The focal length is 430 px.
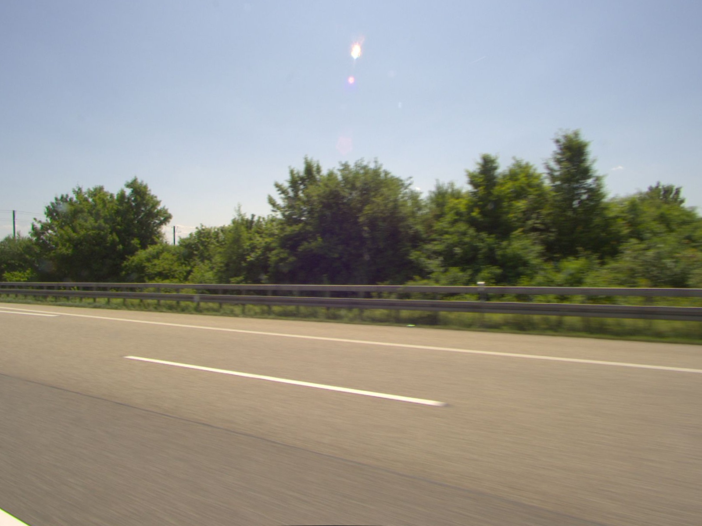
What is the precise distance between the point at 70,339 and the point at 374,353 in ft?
24.8

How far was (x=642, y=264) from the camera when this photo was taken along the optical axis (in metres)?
14.4

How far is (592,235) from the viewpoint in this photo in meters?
16.5

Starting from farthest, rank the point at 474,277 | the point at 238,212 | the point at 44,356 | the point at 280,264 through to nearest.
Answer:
the point at 238,212 → the point at 280,264 → the point at 474,277 → the point at 44,356

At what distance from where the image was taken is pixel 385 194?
1743 cm

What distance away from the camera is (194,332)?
38.4ft

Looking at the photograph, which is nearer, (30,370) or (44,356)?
(30,370)

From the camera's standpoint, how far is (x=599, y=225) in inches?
671

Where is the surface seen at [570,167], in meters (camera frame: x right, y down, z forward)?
(8.59, -3.62, 17.44)

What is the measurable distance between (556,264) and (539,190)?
3298 mm

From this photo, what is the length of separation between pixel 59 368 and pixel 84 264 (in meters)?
25.0

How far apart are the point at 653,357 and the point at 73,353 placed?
1137cm

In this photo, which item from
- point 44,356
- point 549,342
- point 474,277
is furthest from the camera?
point 474,277

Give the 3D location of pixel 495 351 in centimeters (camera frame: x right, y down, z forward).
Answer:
(295, 175, 899)

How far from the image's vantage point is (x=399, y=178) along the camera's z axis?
19788 millimetres

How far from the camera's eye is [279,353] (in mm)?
8524

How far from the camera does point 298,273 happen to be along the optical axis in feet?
64.2

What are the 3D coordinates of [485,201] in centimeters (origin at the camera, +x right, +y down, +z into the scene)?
(560, -245, 1841)

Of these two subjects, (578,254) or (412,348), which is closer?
(412,348)

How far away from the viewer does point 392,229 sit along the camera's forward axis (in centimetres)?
1816

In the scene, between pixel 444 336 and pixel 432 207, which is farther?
pixel 432 207

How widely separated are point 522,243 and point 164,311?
1506cm

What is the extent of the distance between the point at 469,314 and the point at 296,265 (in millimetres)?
7958
